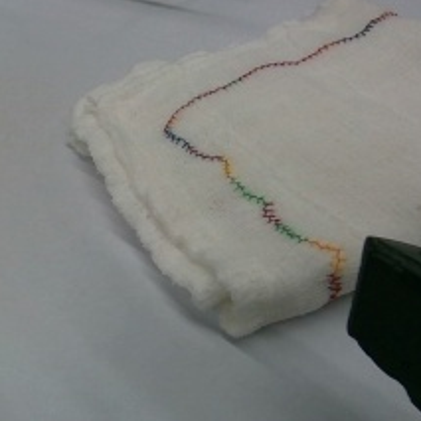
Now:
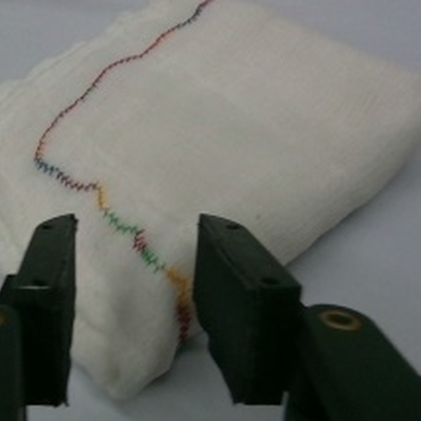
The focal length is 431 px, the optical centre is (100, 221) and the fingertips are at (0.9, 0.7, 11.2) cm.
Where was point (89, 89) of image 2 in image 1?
[234, 82]
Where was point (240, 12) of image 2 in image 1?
[417, 32]
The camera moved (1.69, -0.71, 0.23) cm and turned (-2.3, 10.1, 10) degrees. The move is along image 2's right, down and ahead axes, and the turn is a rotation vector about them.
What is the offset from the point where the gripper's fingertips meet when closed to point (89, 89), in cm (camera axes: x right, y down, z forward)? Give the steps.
Match in image 1: (234, 82)
Lens distortion: small
Corrected for the turn = (234, 82) rotated by (2.3, -10.1, -10) degrees = (129, 53)
Parallax in x = 129 − 89 = 40 px
Pixels from centre = 129 − 100 = 29 px
Depth = (focal length × move right − pixels from centre × move ahead) / parallax = (431 × 1.69 − 29 × 0.23) / 40 = (728.39 − 6.67) / 40 = 721.72 / 40 = 18.0 cm
Right of the camera = (x − centre x) × depth / focal length = (89 − 100) × 18.0 / 431 = -0.5 cm
Down from the camera = (y − centre y) × depth / focal length = (89 − 221) × 18.0 / 431 = -5.5 cm
Offset = (right, down, depth) − fingertips = (-0.5, -5.5, 18.0) − (0.9, 0.7, 11.2) = (-1.4, -6.2, 6.8) cm
Between the fingers? no
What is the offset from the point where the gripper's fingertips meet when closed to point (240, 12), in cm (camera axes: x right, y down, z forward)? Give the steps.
Match in image 1: (417, 32)
Lens distortion: small
Corrected for the turn = (417, 32) rotated by (2.3, -10.1, -10) degrees = (283, -12)
Parallax in x = 283 − 240 = 43 px
Pixels from centre = 283 − 100 = 183 px
Depth = (focal length × move right − pixels from centre × move ahead) / parallax = (431 × 1.69 − 183 × 0.23) / 43 = (728.39 − 42.09) / 43 = 686.3 / 43 = 16.0 cm
Right of the camera = (x − centre x) × depth / focal length = (240 − 100) × 16.0 / 431 = 5.2 cm
Down from the camera = (y − centre y) × depth / focal length = (12 − 221) × 16.0 / 431 = -7.8 cm
Offset = (right, down, depth) − fingertips = (5.2, -7.8, 16.0) − (0.9, 0.7, 11.2) = (4.3, -8.5, 4.8) cm
Between the fingers? no
